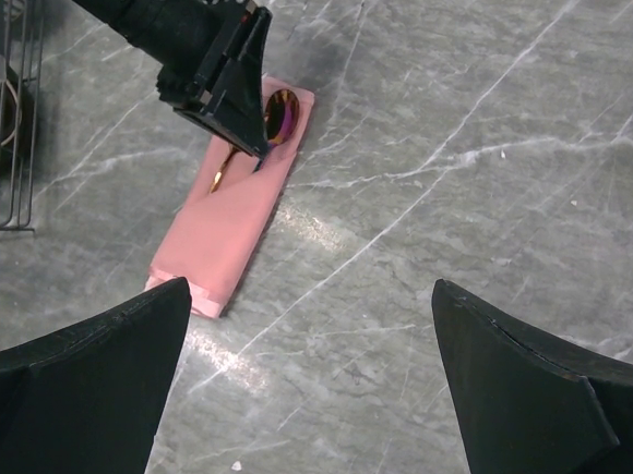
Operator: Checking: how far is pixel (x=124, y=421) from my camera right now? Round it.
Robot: 10 cm
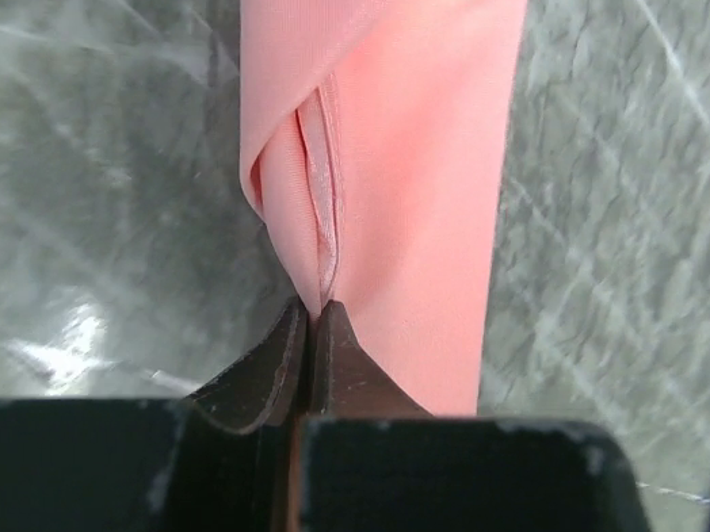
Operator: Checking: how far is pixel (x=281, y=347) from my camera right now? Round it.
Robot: 11 cm
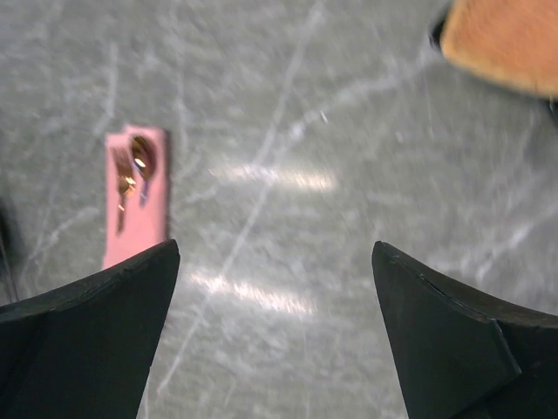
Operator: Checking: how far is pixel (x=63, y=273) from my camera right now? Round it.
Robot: 48 cm
